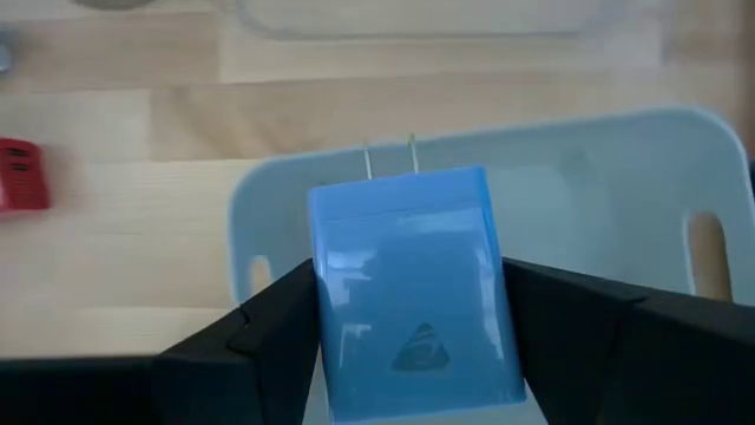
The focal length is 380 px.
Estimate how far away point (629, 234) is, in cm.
21.2
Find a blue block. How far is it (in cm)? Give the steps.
Pixel: (412, 289)
Edge pixels: (319, 308), (504, 282)
Size in pixels = √((504 - 319)² + (308 - 282)²) = 187 px
Real size ≈ 4.2 cm
Distance from the camera = focal length × real size / size in pixels = 380 × 4.2 / 187 = 8.5 cm
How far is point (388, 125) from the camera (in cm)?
22.7
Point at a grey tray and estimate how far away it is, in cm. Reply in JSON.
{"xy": [614, 177], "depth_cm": 21.4}
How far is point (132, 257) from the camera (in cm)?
24.3
